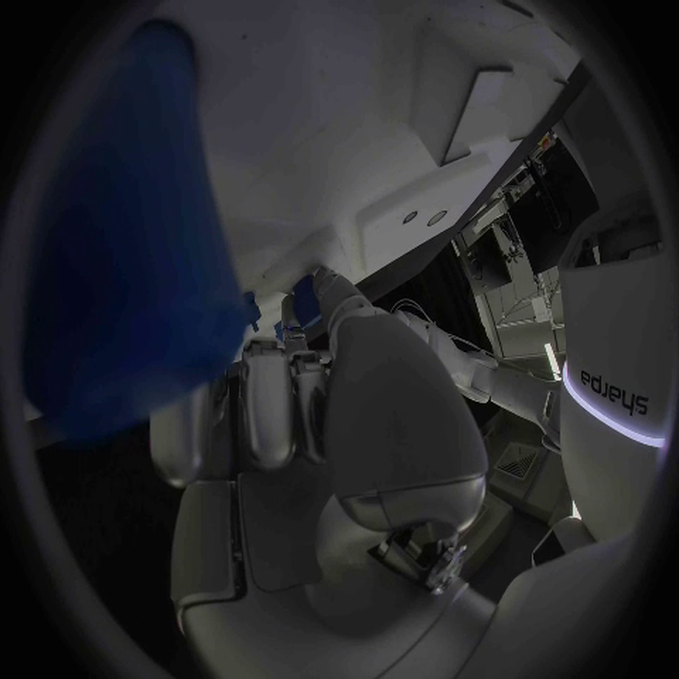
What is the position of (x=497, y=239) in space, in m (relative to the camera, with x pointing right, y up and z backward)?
(0.992, 0.485, -0.851)

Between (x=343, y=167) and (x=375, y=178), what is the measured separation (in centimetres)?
2.5

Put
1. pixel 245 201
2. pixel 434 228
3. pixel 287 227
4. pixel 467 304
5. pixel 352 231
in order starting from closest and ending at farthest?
pixel 245 201
pixel 287 227
pixel 352 231
pixel 434 228
pixel 467 304

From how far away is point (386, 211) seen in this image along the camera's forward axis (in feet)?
0.359

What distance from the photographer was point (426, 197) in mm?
109

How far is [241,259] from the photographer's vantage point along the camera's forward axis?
0.087 meters

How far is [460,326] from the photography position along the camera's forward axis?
116.7 cm

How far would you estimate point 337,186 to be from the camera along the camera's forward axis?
77mm

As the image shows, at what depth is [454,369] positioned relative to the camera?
43.7 centimetres

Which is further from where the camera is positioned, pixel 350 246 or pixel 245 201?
pixel 350 246

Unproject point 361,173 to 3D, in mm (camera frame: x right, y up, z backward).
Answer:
(12, 62, -76)

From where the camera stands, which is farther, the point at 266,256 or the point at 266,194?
the point at 266,256

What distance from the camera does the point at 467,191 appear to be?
13.3cm

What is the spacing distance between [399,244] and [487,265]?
1.306 m

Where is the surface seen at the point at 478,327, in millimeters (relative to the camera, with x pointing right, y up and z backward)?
(1007, 62, -1109)

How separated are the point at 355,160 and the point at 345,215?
0.036m

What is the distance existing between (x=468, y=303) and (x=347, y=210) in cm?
140.9

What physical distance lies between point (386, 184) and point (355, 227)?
0.033 metres

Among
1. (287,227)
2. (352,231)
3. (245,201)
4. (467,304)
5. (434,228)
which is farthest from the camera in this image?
(467,304)

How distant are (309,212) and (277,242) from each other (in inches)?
0.84

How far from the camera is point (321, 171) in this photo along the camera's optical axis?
0.065m

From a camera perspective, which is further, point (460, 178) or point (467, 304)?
point (467, 304)

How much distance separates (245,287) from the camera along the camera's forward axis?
11.4cm
